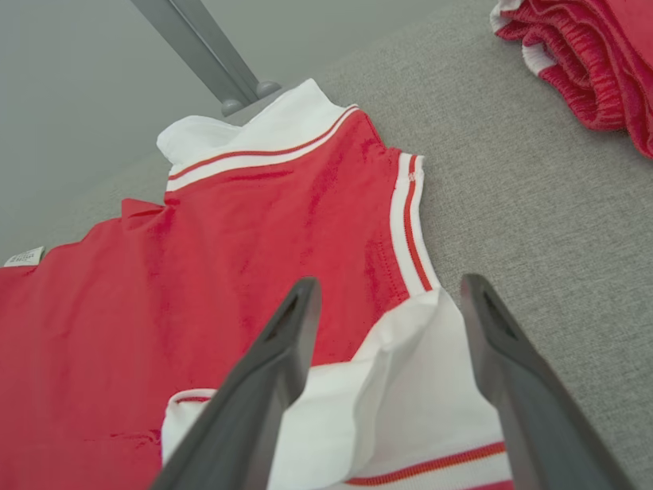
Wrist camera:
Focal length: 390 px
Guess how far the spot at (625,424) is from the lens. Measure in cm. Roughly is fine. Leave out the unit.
12
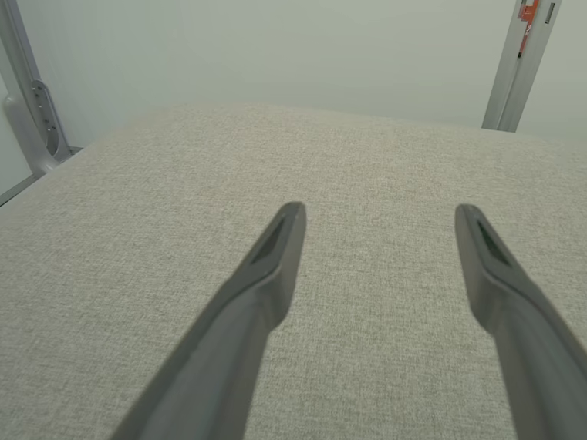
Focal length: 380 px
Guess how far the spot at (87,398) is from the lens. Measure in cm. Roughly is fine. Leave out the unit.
20
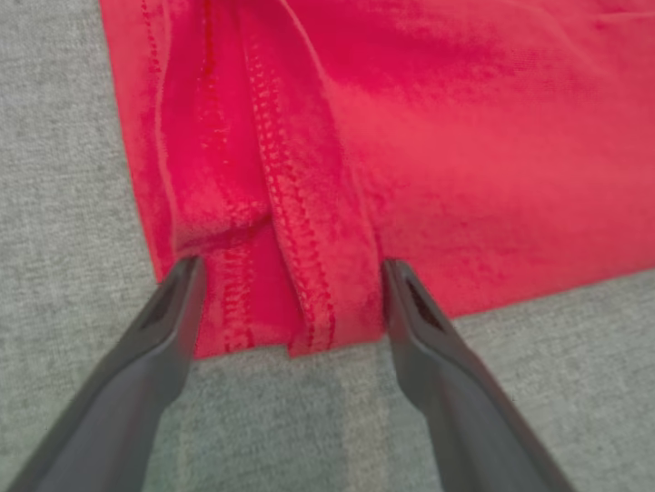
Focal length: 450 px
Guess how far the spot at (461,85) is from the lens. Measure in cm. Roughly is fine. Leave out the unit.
13
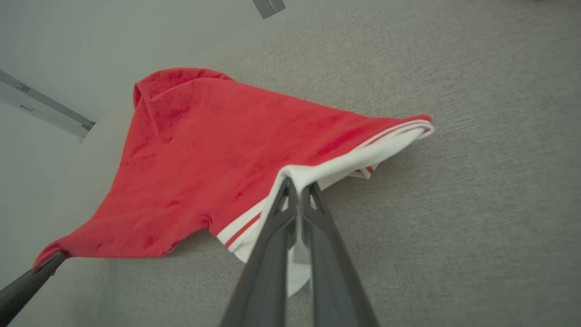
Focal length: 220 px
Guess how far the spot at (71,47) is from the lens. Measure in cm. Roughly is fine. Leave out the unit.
72
